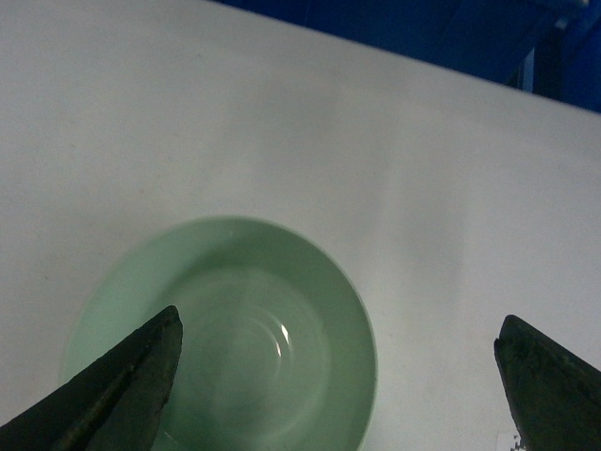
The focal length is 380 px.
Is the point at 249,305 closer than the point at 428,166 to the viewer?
Yes

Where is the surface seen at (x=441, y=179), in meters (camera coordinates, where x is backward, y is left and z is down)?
(-0.233, -0.087, -0.028)

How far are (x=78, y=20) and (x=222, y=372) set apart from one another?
9.21 inches

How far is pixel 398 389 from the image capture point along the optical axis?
184 mm

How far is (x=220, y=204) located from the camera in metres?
0.210

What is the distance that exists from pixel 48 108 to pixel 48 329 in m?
0.126

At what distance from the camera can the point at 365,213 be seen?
0.218m

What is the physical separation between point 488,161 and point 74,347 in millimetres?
245

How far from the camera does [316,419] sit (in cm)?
17.6

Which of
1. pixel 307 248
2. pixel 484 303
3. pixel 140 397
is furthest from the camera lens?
pixel 484 303

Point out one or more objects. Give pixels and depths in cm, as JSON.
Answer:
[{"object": "green bowl", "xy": [242, 341], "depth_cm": 18.8}]

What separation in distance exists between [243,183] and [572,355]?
171mm

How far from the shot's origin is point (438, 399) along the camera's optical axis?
0.185m

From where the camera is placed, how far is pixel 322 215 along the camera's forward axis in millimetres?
214

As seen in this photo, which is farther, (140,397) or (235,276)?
(235,276)

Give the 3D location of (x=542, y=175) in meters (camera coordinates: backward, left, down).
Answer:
(-0.244, -0.156, -0.032)

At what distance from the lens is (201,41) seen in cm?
25.2

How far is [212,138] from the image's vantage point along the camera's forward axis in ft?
0.738
